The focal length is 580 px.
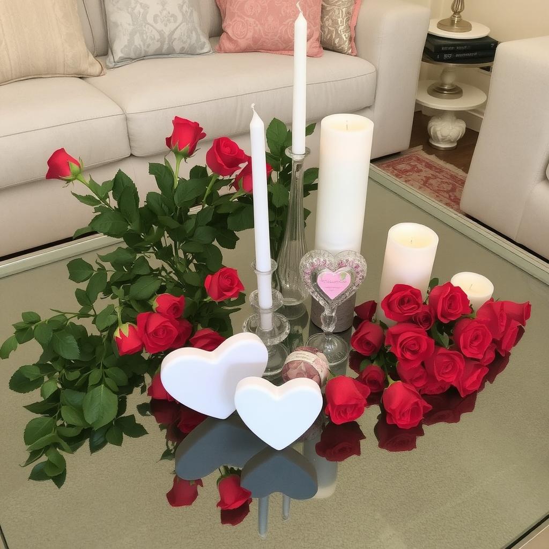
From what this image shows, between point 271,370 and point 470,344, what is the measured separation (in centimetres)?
29

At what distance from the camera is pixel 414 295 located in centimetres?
78

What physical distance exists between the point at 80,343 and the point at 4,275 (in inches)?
14.9

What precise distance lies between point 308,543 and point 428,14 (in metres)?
2.00

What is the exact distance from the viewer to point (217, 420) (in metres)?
0.81

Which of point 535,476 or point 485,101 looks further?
point 485,101

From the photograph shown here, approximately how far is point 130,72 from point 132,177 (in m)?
0.37

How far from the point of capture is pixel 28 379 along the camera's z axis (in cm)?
82

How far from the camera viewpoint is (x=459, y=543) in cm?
68

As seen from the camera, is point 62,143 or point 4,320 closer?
point 4,320

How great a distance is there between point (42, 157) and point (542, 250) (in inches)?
58.3

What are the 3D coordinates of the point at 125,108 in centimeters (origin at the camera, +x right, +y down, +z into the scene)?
(-44, -49, 172)

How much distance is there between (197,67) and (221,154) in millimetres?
1263

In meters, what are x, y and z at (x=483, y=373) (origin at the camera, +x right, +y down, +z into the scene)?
(0.29, 0.14, 0.81)

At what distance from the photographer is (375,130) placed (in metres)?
2.21

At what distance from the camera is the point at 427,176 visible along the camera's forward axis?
2291 millimetres

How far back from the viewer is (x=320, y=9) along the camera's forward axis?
2.10 meters

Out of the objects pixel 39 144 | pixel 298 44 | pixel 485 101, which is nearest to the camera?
pixel 298 44

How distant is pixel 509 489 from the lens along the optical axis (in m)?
0.75

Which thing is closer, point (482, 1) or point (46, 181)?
point (46, 181)

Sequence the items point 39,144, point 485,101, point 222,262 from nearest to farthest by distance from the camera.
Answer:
point 222,262 < point 39,144 < point 485,101

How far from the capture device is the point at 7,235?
5.62 feet

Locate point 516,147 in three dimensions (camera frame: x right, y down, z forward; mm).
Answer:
(726, -382, 1732)
